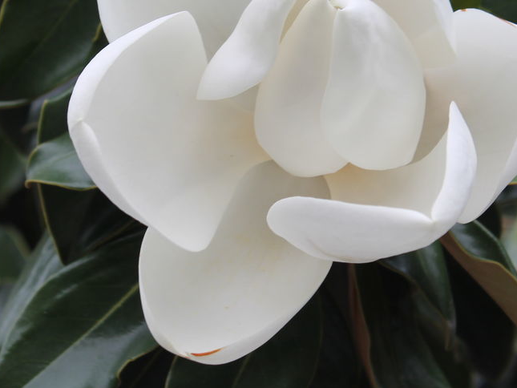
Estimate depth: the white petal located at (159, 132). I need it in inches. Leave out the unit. 18.8
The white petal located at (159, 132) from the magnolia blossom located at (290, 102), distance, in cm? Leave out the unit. 4.6
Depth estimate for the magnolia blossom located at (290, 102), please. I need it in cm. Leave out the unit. 47.8
